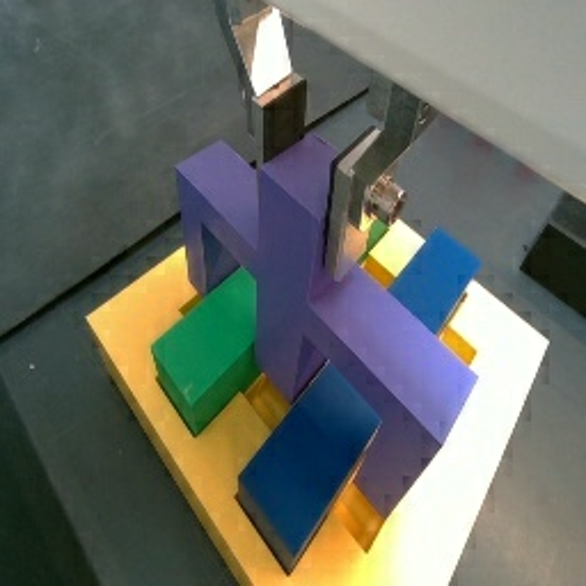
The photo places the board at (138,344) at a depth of 9 inches.
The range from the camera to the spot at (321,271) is 6 inches.
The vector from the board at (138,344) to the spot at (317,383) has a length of 5 inches.
